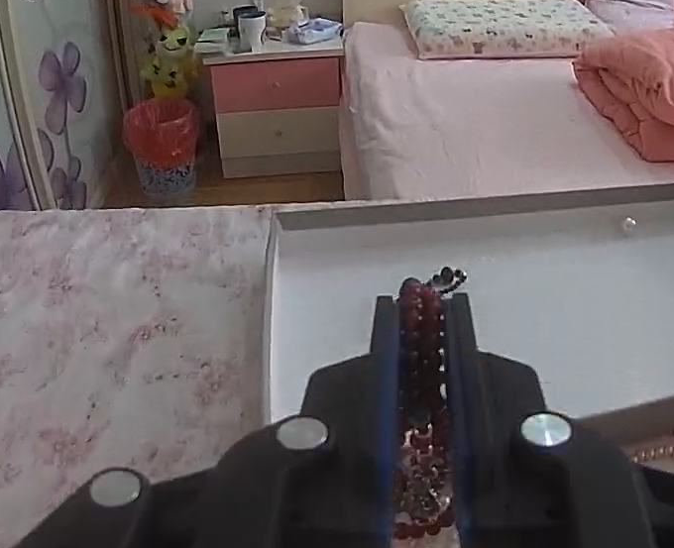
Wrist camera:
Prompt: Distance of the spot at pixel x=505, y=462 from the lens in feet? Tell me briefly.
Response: About 0.3 feet.

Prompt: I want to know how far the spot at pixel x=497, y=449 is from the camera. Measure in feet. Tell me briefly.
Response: 0.3 feet or so.

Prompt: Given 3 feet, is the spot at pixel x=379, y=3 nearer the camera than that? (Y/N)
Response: N

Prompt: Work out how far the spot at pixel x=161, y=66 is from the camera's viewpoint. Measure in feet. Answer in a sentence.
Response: The spot at pixel x=161, y=66 sits about 6.6 feet away.

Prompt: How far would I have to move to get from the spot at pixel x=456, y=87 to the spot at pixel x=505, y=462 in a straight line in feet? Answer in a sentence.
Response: My estimate is 5.2 feet.

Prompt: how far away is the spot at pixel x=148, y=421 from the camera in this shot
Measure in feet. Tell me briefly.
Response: 1.0 feet or so.

